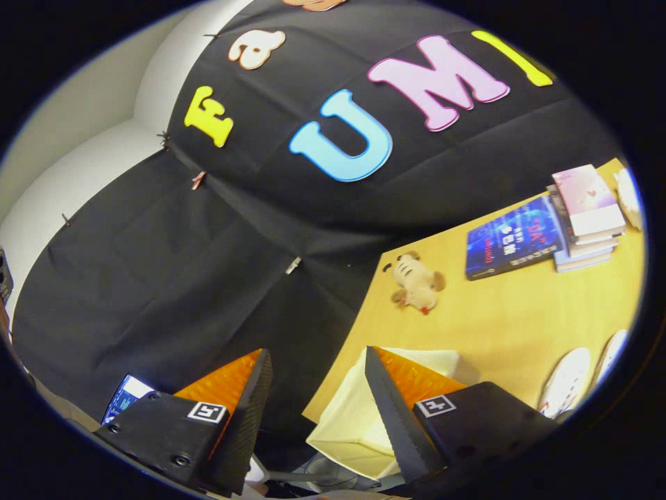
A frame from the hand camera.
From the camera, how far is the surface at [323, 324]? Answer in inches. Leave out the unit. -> 42.7
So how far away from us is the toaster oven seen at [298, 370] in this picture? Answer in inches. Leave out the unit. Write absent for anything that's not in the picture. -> absent
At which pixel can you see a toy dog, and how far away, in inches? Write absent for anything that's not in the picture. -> [417, 281], 23.3 inches
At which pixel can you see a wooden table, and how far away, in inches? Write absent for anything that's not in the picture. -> [506, 326], 13.4 inches
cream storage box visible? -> yes
